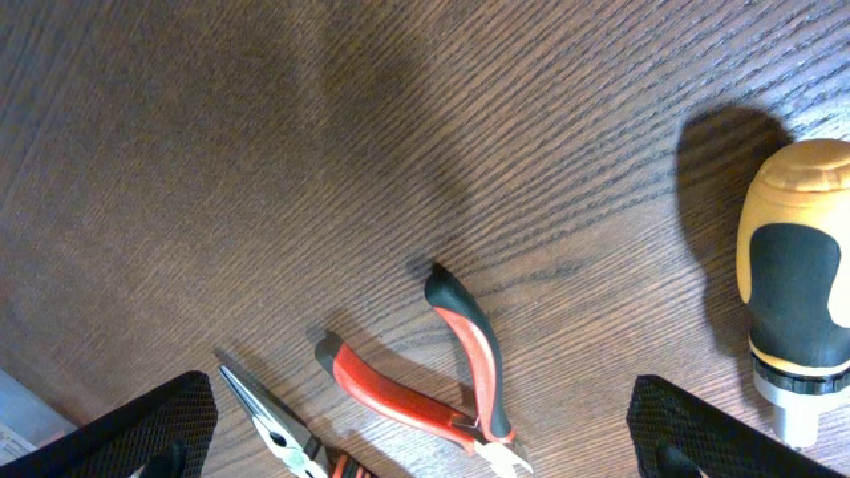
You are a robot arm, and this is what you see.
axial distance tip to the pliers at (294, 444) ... 7 cm
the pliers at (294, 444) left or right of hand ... left
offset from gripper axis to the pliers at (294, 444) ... 6 cm to the left / 11 cm down
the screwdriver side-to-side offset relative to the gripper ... 9 cm to the right
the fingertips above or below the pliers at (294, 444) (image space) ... above
